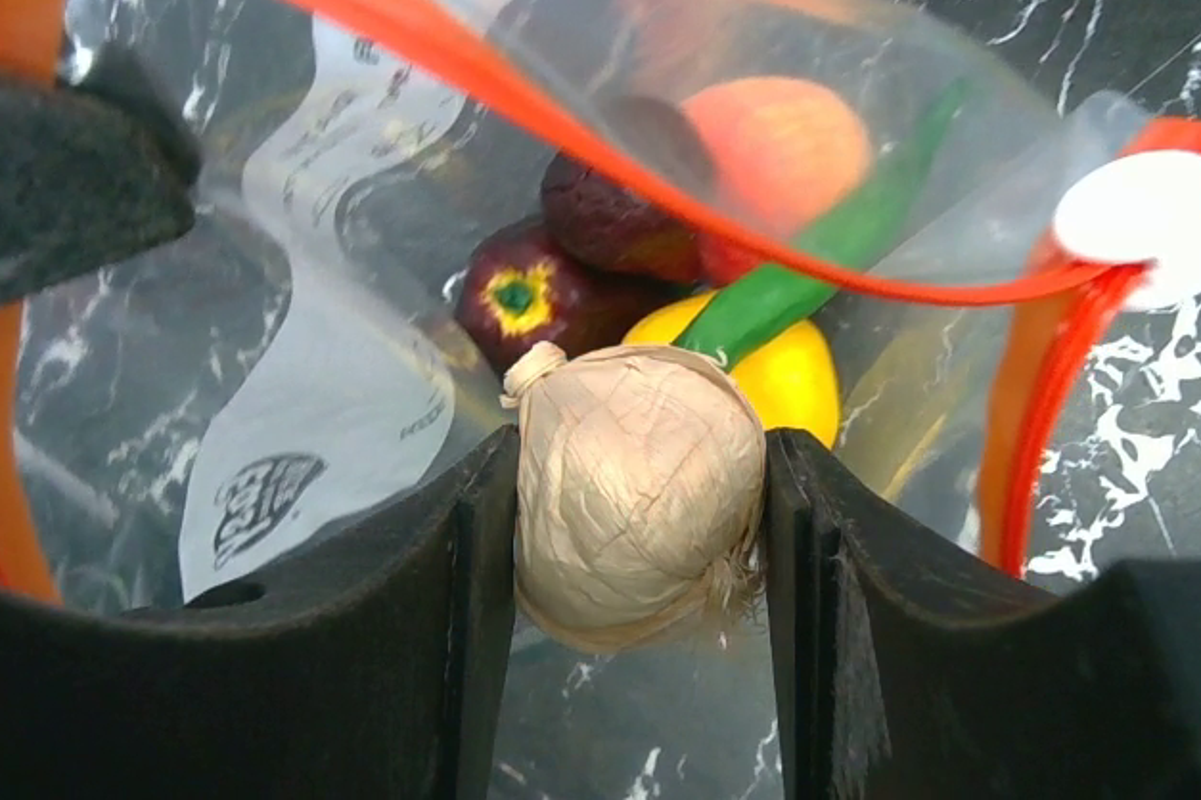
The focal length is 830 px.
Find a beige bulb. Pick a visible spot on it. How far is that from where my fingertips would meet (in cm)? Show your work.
Where the fingertips would meet: pixel (648, 445), depth ~ 14.9 cm
Beige bulb: pixel (640, 425), depth ~ 12.5 cm
Ahead = object depth - fingertip depth = 12.5 - 14.9 = -2.4 cm
Right of the fingertips ~ 0.0 cm
Down from the fingertips ~ -0.6 cm
Distance = sqrt(ahead**2 + right**2 + down**2) = sqrt((-2.4)**2 + 0.0**2 + (-0.6)**2) = 2.5 cm
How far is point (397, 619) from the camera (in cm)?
7.9
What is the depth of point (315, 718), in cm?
6.1
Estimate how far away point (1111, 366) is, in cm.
30.8
